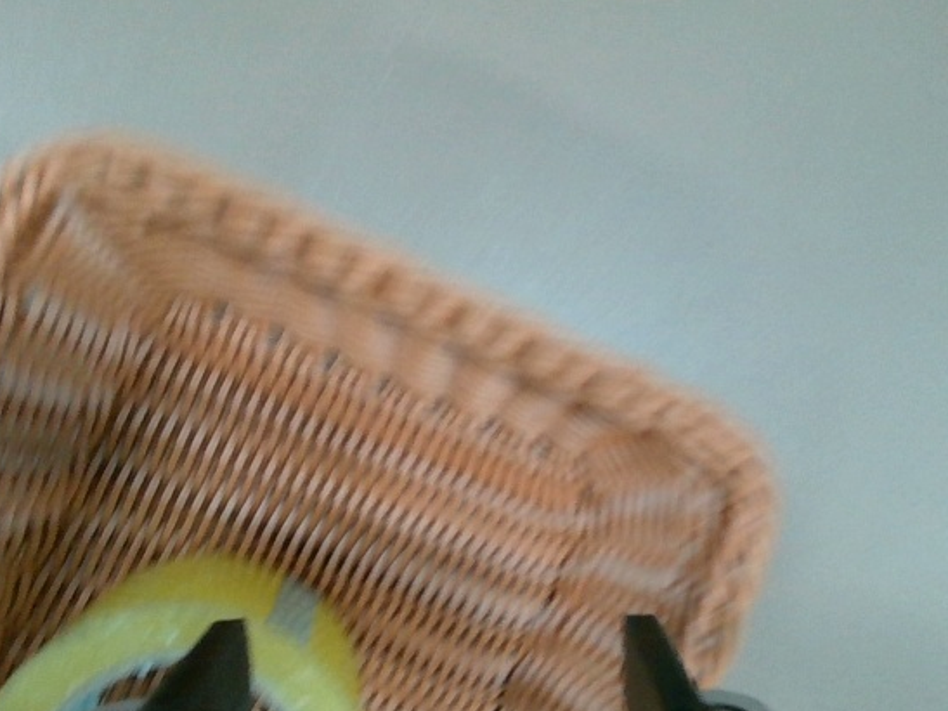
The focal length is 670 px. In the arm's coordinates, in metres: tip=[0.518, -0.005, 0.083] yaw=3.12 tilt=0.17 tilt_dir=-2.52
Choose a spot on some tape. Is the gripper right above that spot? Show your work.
Tape: pixel (142, 625)
Where the gripper would land: (418, 550)
Error right in the image ~ -0.079 m
Error up in the image ~ -0.005 m
Image right, in the arm's axes = (cos(yaw), sin(yaw)) = (cos(3.12), sin(3.12)) = (-1.000, 0.022)
Image up, in the arm's axes = (-sin(yaw), cos(yaw)) = (-0.022, -1.000)
Move = error right * image right + error up * image up = -0.079 * (-1.000, 0.022) + (-0.005) * (-0.022, -1.000) = (0.079, 0.003) m
Target = tip + move = (0.518, -0.005) + (0.079, 0.003) = (0.597, -0.002) m
Distance to move = sqrt(0.079**2 + 0.003**2) = 0.079 m
Lined up (within 0.02 m)? 0.079 >= 0.02, so no
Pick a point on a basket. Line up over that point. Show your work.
Basket: pixel (177, 368)
Where the gripper would land: (418, 550)
Error right in the image ~ -0.082 m
Error up in the image ~ 0.067 m
Image right, in the arm's axes = (cos(yaw), sin(yaw)) = (cos(3.12), sin(3.12)) = (-1.000, 0.022)
Image up, in the arm's axes = (-sin(yaw), cos(yaw)) = (-0.022, -1.000)
Move = error right * image right + error up * image up = -0.082 * (-1.000, 0.022) + 0.067 * (-0.022, -1.000) = (0.081, -0.069) m
Target = tip + move = (0.518, -0.005) + (0.081, -0.069) = (0.599, -0.074) m
Distance to move = sqrt(0.081**2 + (-0.069)**2) = 0.106 m
Already lined up (within 0.02 m)? 0.106 >= 0.02, so no
